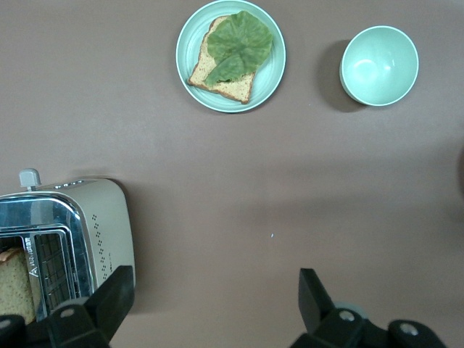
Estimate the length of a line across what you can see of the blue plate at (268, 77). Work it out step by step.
True span ≈ 19.9 cm
Edges: (176, 56), (285, 56)
Span in the image = 285 − 176 = 109 px
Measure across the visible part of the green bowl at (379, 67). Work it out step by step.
True span ≈ 13.3 cm
Edges: (379, 25), (379, 105)
Span in the image = 105 − 25 = 80 px
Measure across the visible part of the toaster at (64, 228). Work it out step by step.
True span ≈ 17.3 cm
Edges: (24, 249), (124, 197)
Span in the image = √((124 − 24)² + (249 − 197)²) = 113 px
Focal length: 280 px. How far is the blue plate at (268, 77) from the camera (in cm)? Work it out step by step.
Distance = focal length × true span / span in the image = 280 × 19.9 / 109 = 51.1 cm
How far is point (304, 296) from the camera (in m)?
0.136
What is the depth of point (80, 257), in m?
0.385
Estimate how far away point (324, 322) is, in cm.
10.5
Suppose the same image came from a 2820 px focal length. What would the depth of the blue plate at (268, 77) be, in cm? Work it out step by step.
Distance = focal length × true span / span in the image = 2820 × 19.9 / 109 = 514.8 cm
